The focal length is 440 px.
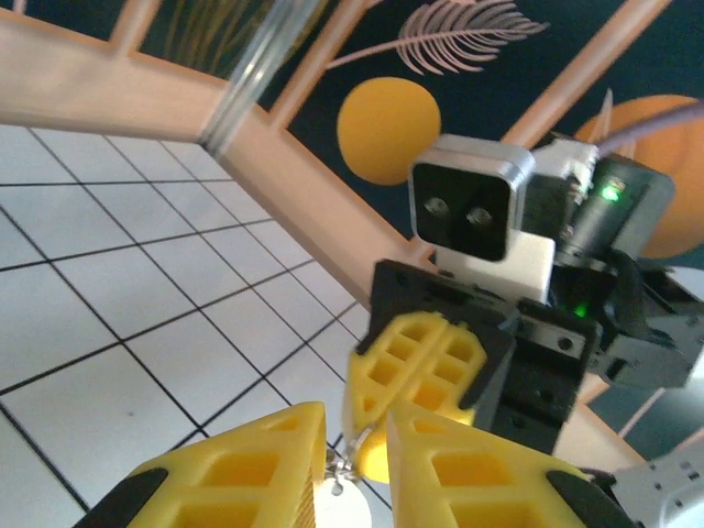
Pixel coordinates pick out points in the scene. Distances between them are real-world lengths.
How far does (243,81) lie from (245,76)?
0.41 inches

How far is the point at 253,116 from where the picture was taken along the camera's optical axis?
31.84 inches

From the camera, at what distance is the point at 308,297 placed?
0.62 meters

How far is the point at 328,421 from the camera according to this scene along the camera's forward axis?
1.516 ft

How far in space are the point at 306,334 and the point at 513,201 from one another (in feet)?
1.40

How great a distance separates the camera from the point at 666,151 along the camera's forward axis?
1.996 feet

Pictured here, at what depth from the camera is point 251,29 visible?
28.26 inches

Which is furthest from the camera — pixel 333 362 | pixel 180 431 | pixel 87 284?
pixel 333 362

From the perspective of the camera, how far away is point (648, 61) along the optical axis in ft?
1.95

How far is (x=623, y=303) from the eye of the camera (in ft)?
0.78

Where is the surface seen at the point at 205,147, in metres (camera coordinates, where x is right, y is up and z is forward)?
(-0.276, 0.226, 0.825)

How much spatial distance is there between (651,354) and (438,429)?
0.23 meters

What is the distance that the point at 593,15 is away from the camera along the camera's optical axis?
606 millimetres

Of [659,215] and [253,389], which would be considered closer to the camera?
[659,215]

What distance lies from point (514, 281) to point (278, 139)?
2.244 feet

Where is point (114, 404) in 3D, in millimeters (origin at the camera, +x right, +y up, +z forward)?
(-177, -104, 325)

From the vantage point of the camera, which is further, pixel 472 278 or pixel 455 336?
pixel 472 278

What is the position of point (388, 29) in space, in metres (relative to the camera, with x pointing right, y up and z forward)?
(0.063, 0.385, 0.701)

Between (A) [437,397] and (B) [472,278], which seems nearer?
(A) [437,397]

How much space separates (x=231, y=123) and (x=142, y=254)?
0.43 m

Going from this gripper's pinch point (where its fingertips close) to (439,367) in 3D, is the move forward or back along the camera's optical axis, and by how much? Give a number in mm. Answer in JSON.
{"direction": "forward", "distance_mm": 66}

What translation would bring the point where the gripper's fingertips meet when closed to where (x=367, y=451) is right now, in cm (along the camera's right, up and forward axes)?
(0.4, -2.5, 4.5)

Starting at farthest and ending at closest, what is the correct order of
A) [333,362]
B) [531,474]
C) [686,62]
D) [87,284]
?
[686,62], [333,362], [87,284], [531,474]

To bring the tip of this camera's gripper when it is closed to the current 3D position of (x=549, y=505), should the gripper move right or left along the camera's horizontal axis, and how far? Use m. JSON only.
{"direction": "right", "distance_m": 0.025}

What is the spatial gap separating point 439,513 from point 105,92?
0.69 m

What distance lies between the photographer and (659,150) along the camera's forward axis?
0.61 metres

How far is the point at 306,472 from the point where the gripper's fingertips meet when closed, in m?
0.03
